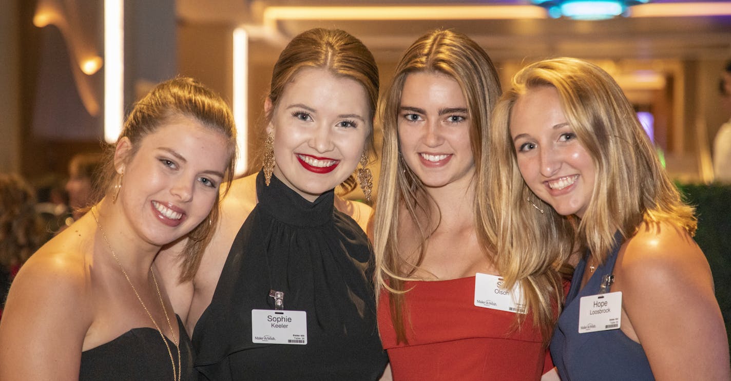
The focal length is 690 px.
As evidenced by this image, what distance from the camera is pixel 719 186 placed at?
2947mm

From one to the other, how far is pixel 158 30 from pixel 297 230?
16.7 ft

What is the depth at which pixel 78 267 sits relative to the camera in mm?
1754

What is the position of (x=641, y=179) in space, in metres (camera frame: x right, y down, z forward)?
(0.77, -0.03, 1.93)

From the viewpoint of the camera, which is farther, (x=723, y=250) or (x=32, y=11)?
(x=32, y=11)

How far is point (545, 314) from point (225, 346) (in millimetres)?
1031

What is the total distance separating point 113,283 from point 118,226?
0.17m

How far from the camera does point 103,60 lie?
21.4 ft

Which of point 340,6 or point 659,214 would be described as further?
point 340,6

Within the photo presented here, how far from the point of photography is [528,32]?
10.5 m

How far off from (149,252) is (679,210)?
5.05 feet

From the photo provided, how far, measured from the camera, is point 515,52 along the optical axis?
12.0 metres

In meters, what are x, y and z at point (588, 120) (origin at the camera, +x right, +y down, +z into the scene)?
(0.63, -0.20, 1.94)

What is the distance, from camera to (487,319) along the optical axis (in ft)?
7.36

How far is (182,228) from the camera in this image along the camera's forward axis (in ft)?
6.53

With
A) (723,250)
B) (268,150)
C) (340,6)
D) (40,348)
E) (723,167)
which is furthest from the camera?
(340,6)

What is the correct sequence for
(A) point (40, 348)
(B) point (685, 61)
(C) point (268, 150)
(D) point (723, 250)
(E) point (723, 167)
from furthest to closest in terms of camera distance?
(B) point (685, 61)
(E) point (723, 167)
(D) point (723, 250)
(C) point (268, 150)
(A) point (40, 348)

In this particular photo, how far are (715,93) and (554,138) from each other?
13.0 metres

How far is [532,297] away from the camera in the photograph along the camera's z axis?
7.32 ft

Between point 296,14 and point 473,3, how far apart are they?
2.39 m

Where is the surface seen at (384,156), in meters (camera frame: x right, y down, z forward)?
(0.07, -0.13, 2.60)

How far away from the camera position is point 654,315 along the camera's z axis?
175cm
